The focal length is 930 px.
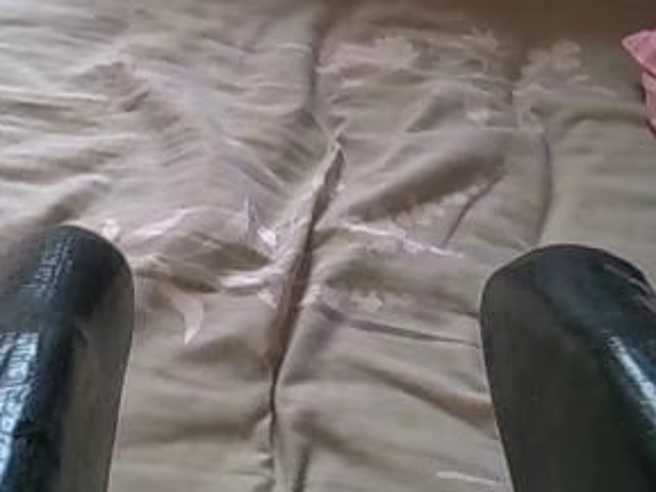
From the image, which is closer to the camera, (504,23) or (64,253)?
(64,253)

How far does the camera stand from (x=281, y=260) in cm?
49.8

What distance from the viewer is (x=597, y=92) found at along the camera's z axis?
0.65 metres

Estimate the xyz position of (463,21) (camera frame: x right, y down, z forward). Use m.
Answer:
(0.099, -0.166, 0.683)

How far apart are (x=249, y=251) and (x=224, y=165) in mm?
72

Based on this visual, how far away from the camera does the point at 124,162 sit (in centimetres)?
53.7

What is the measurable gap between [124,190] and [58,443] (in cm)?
46.9

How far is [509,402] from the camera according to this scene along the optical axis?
10.2cm

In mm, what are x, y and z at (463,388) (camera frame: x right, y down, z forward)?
(66, 71, 462)

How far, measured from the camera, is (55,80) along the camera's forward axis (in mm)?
582

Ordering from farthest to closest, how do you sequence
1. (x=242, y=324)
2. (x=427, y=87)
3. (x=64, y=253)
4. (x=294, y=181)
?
1. (x=427, y=87)
2. (x=294, y=181)
3. (x=242, y=324)
4. (x=64, y=253)

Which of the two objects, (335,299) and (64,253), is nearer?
(64,253)

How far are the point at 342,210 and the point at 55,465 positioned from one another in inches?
18.57

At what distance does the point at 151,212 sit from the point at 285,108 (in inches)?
5.12

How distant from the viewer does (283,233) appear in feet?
1.68

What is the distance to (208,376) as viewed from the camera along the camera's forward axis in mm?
446

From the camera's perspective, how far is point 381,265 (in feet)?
1.67

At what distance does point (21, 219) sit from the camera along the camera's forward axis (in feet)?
1.62

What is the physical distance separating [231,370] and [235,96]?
8.48 inches

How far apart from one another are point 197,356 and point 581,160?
0.29m

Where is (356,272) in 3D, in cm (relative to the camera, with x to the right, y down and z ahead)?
(1.4, 1.4, 50.4)

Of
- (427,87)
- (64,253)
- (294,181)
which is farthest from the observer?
(427,87)

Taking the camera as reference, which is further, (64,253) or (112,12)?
(112,12)
